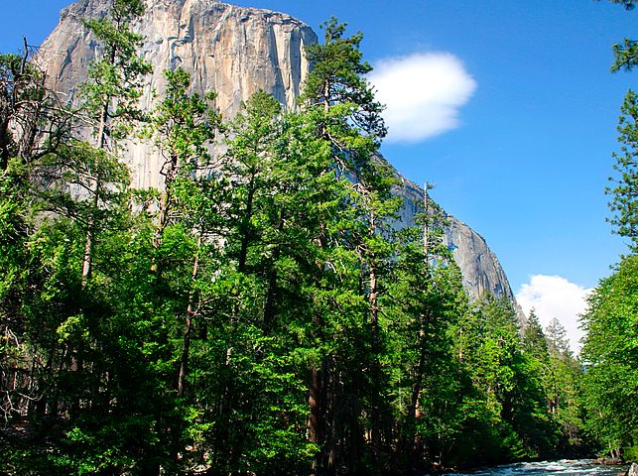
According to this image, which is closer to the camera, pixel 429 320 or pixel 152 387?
pixel 152 387

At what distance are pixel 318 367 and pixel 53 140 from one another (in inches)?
533

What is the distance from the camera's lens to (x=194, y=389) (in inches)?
829

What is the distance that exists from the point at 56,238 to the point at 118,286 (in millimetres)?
3499

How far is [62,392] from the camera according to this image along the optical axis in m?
16.8

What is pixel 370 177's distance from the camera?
30.2 meters

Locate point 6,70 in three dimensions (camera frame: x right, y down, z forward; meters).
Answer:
(-9.21, -4.92, 17.86)

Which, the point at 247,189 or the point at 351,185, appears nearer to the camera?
the point at 247,189

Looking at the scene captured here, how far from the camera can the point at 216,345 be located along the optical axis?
2071 centimetres

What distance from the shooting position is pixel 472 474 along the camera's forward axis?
34304mm

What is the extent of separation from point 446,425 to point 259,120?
2294 cm

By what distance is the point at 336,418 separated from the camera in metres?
26.1

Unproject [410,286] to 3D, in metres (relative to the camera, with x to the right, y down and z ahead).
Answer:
(5.24, 2.76, 33.50)

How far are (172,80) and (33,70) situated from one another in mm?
6736

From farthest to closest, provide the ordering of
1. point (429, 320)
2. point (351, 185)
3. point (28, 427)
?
point (429, 320) > point (351, 185) > point (28, 427)

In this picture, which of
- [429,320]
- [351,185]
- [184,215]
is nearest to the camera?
[184,215]

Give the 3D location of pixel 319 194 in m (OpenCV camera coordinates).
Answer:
(0.05, -1.89, 26.03)

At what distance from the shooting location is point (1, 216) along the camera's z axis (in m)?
15.5

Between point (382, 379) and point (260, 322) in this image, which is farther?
point (382, 379)

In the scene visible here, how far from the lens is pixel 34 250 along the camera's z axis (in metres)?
15.4

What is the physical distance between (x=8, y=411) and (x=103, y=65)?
15835mm

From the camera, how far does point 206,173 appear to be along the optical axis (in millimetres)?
26886

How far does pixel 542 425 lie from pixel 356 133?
46112mm
